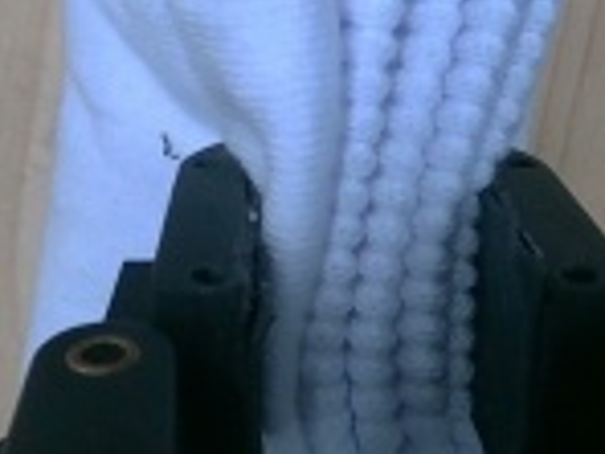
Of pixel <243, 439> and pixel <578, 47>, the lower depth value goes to pixel <243, 439>.
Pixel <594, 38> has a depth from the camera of 18.9 centimeters.
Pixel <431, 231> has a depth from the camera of 9.5 centimeters.
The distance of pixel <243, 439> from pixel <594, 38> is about 14.1 centimeters.
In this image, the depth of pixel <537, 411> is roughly 8.1 centimeters.
